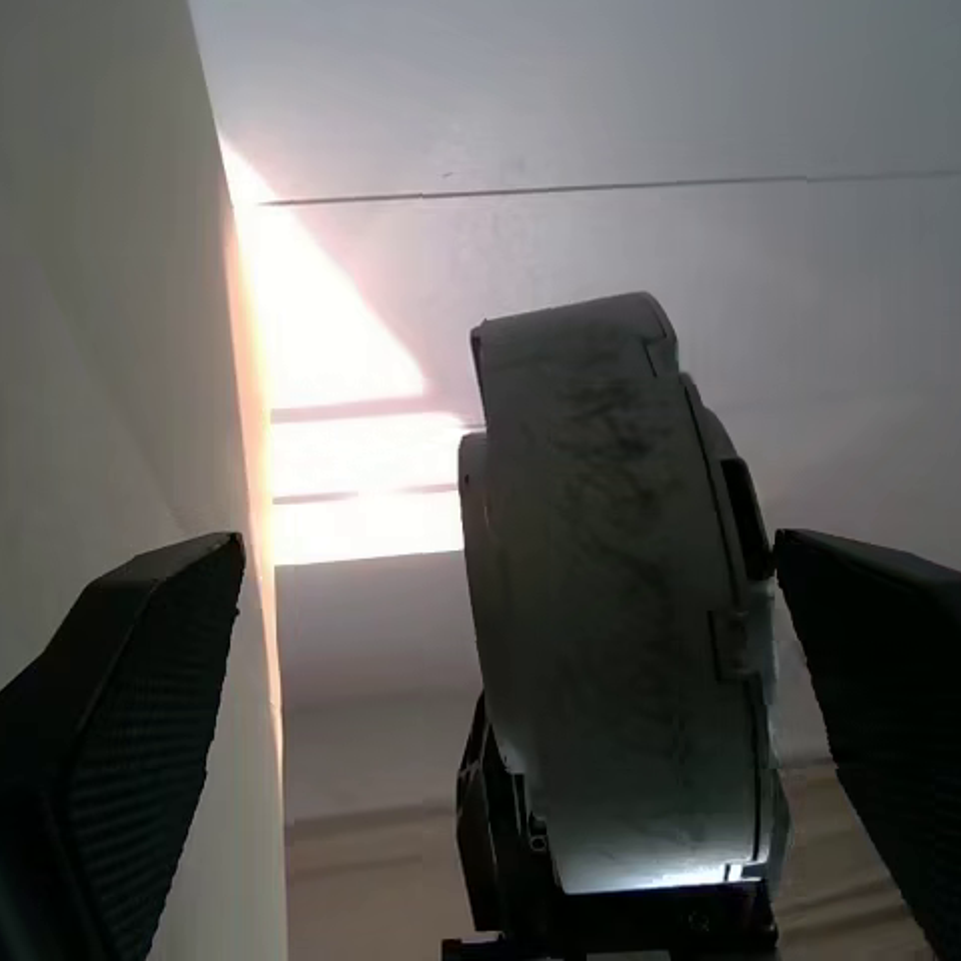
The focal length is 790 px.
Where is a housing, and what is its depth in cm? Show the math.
Position in the image: (611, 621)
Edges: (475, 624), (771, 634)
Span in pixels = sqrt((771 - 475)^2 + (634 - 624)^2) = 296 px
True span: about 3.6 cm
Depth = focal length * true span / span in pixels = 790 * 3.6 / 296 = 9.6 cm
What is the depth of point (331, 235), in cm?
74.2
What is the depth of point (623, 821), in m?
0.096
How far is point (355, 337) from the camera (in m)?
0.814
